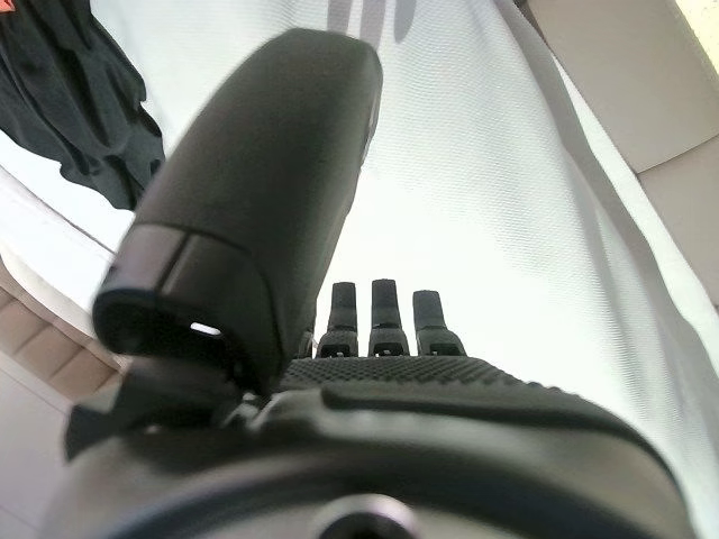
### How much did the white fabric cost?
Can't tell from the photo.

### Please determine how far apart the black garment at (69, 90) and the surface at (118, 83) are. In mm, please. A rough figure will do.
47

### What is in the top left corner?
It is a piece of dark, crumpled fabric, possibly a garment.

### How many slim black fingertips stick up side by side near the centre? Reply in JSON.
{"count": 3}

### The black garment at (69, 90) is how far from the camera, in mm? A rough figure will do.
348

### distance the surface at (221, 62) and the surface at (92, 42)
In mm, please. A rough figure will do.
133

